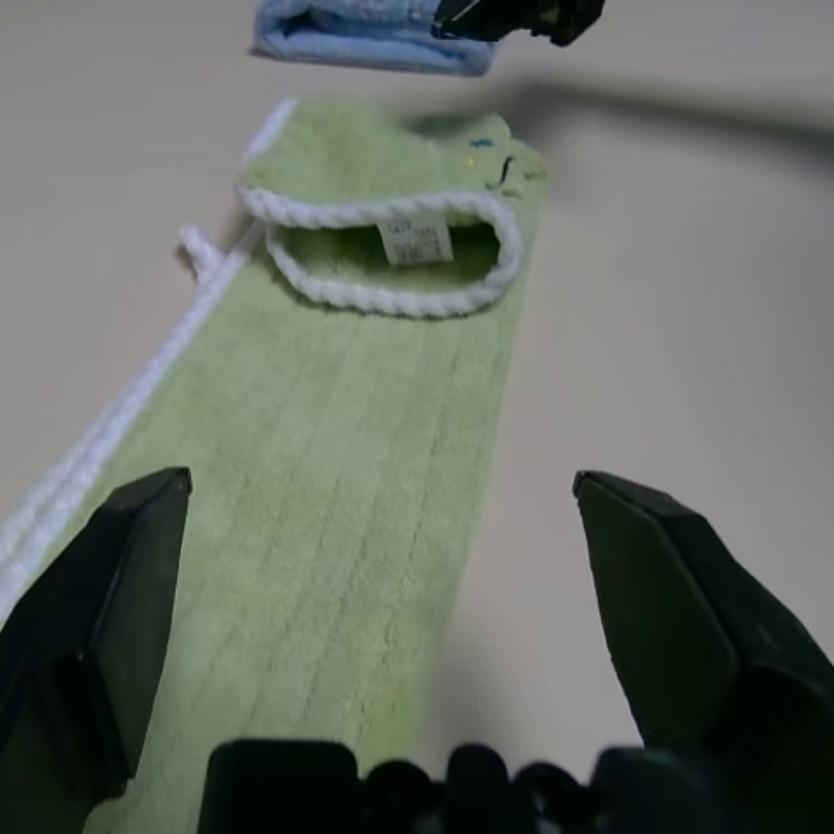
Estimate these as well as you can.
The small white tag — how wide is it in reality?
27 millimeters.

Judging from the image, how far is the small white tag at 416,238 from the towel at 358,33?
285 millimeters.

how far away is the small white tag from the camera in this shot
274 millimeters.

